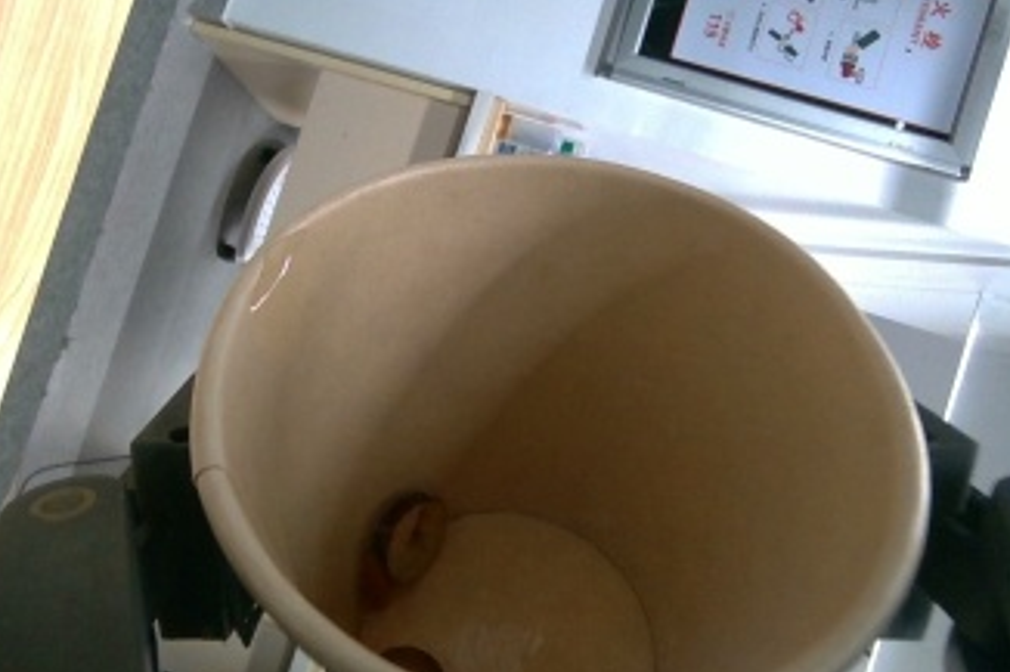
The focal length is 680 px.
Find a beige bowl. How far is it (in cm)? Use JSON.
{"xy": [531, 342], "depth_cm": 12.5}
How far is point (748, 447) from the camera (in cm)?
9.4
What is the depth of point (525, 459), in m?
0.15
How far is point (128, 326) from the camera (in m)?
1.64
